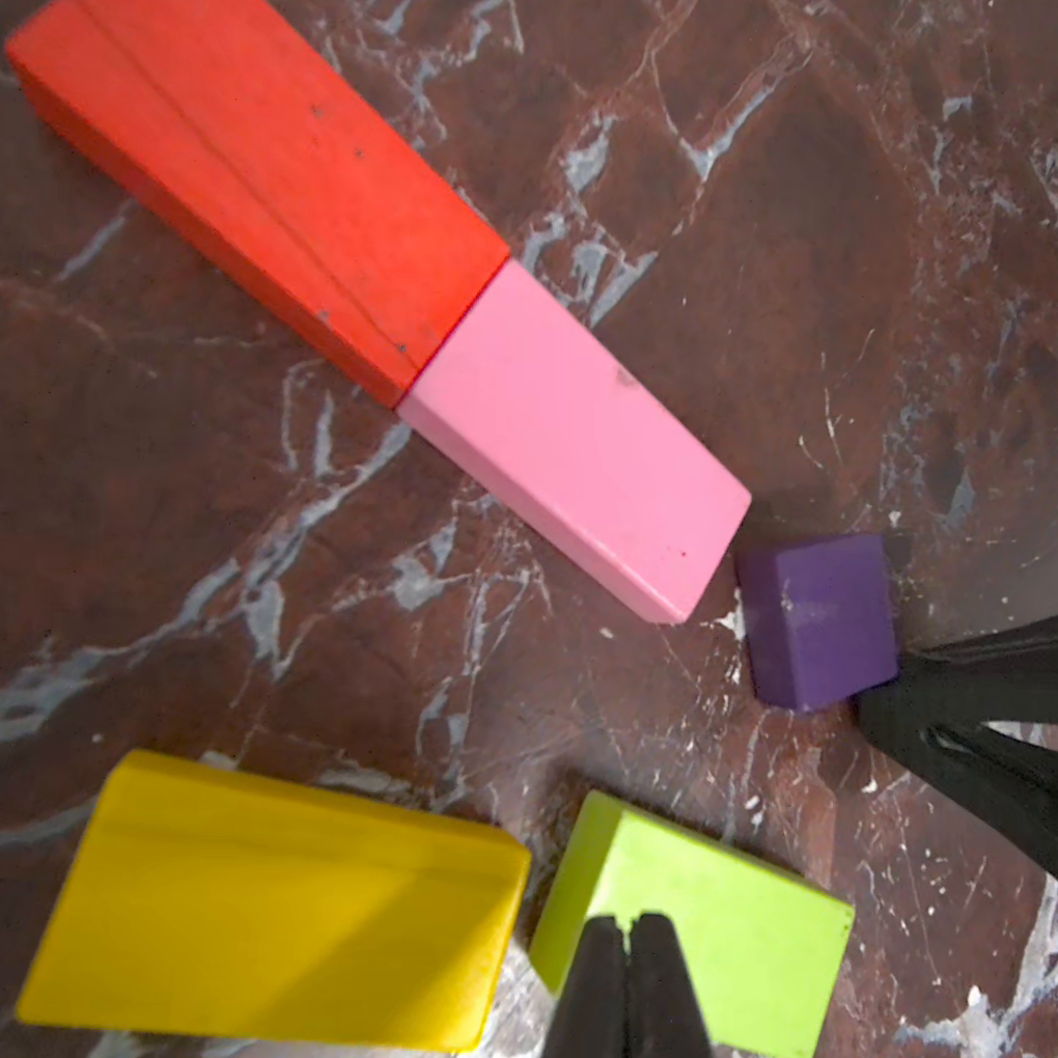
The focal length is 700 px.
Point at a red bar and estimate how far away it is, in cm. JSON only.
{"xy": [253, 152], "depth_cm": 9.7}
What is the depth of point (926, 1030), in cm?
17.3
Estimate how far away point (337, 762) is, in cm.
11.3
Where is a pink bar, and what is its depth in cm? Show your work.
Location: (577, 443)
Edge pixels: (451, 334), (721, 559)
Size in pixels = sqrt((721 - 451)^2 + (559 - 334)^2) = 351 px
Real size: about 6.0 cm
Depth = focal length * real size / size in pixels = 700 * 6.0 / 351 = 12.0 cm
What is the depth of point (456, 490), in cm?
12.3
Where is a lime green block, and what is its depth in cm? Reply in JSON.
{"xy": [726, 939], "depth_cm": 12.9}
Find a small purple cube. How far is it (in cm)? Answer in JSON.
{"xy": [818, 621], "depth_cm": 14.2}
